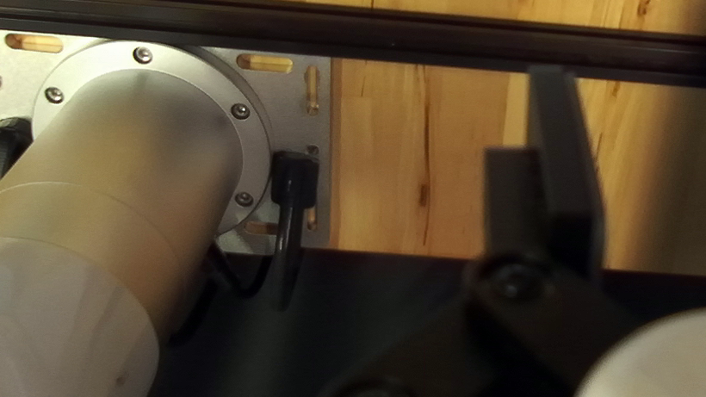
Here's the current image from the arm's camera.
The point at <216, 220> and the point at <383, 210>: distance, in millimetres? About 111 millimeters
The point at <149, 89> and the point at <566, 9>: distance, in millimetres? About 208 millimeters
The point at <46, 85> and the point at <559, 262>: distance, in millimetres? About 434 millimeters
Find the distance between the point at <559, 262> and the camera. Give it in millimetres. About 107 millimeters
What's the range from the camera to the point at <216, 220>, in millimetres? About 447 millimeters
